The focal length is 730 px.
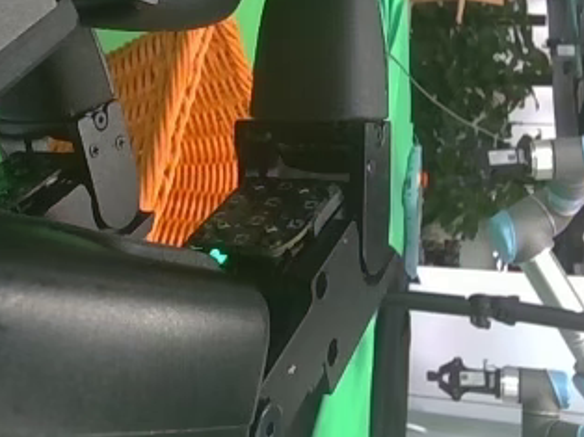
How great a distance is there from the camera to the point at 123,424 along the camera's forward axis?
8.8 cm

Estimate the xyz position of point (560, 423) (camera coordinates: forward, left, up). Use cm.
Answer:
(147.7, -52.5, -39.6)

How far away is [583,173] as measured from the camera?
4.300ft

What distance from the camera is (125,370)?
0.09 m

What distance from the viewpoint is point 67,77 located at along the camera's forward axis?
0.510 ft

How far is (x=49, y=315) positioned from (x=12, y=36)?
0.155ft

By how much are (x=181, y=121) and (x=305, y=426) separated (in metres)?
0.62

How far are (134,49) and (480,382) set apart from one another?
51.87 inches

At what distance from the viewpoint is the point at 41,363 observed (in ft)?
0.25

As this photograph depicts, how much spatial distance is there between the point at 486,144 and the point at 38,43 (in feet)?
4.26

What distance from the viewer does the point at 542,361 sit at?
6.643 feet

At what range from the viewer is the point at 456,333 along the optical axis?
208.8cm

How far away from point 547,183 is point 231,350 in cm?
136.5

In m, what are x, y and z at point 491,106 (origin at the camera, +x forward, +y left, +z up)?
(4.733, -1.315, 0.739)

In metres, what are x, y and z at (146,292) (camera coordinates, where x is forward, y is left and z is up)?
(0.091, 0.018, -0.009)

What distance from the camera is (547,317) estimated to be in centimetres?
90.3

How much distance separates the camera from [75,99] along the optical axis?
0.16 meters
